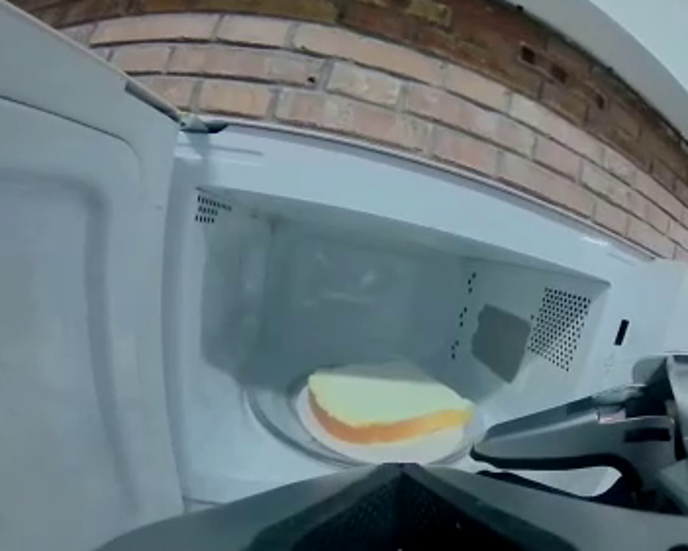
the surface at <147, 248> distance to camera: 0.125 meters
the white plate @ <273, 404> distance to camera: 0.263 meters
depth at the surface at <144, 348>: 0.129 meters
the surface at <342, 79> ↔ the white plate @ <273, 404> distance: 0.445 meters
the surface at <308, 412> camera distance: 0.262 meters
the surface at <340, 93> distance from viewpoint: 0.419 meters
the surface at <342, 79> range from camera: 0.416 meters
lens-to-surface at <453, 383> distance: 0.386 meters
